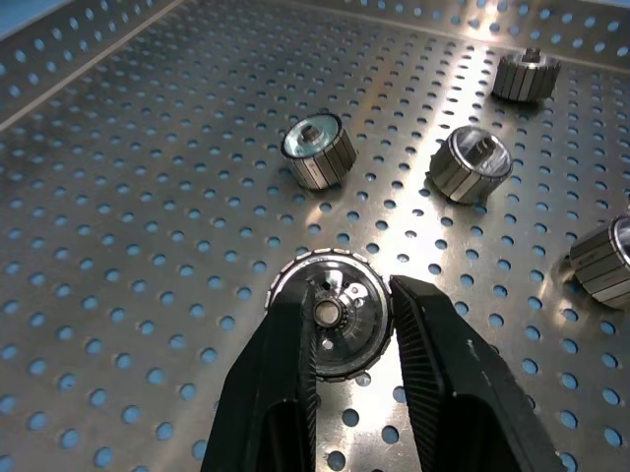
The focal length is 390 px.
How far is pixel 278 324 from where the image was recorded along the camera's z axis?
0.079 metres

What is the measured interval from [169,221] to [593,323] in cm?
20.9

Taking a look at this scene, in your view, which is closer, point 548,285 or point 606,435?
point 606,435

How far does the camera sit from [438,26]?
317 mm

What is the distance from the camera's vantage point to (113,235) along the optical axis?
0.200 meters

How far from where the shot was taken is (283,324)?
0.256 feet

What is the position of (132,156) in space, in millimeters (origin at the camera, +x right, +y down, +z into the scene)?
(-110, -51, 232)

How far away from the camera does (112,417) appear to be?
0.152 meters

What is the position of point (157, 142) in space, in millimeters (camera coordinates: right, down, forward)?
(-98, -61, 239)

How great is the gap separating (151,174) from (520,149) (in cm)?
22.3

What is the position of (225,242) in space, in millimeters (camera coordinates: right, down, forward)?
(-45, 1, 198)

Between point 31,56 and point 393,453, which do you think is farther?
point 31,56

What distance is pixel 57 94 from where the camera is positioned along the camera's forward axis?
26.7 centimetres

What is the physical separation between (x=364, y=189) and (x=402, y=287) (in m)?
0.125

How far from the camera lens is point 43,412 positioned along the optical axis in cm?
15.3

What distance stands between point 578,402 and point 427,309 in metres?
0.121

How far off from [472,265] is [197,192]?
0.150m

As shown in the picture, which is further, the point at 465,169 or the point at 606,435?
the point at 465,169

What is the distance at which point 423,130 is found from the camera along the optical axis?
24.6 centimetres

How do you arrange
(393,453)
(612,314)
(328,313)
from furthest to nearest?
(612,314), (393,453), (328,313)

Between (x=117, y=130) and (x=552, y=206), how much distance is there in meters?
0.264

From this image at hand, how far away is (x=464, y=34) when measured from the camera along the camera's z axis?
31.4 centimetres

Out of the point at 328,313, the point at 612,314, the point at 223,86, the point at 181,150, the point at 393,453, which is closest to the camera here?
the point at 328,313
